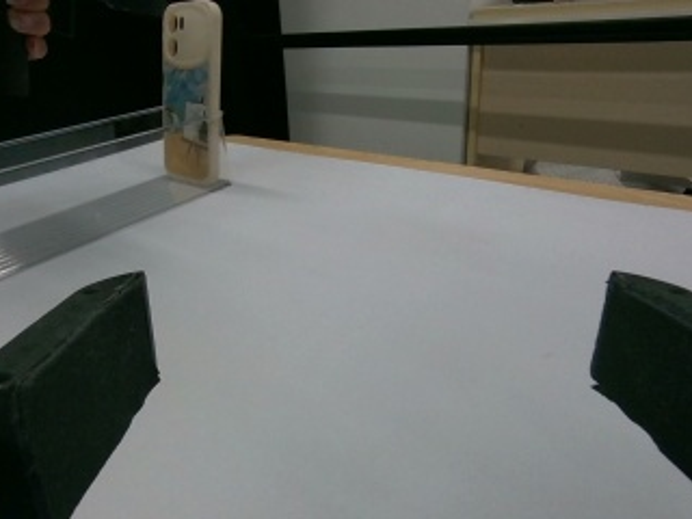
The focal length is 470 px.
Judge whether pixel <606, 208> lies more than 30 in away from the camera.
no
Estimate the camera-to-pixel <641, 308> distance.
About 3.3 in from the camera.
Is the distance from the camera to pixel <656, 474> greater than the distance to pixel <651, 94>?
no
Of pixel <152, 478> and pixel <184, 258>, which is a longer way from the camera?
I'd go with pixel <184, 258>.
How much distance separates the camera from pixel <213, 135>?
Depth: 17.6 in.
